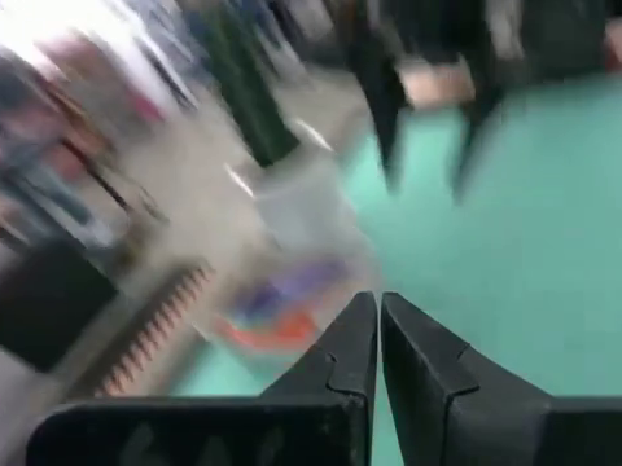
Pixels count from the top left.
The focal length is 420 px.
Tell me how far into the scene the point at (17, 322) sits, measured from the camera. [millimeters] 2399 millimetres
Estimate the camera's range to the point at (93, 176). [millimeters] 3471 millimetres
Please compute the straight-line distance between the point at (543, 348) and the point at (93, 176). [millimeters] 3706 millimetres
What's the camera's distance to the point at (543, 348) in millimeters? 358 millimetres
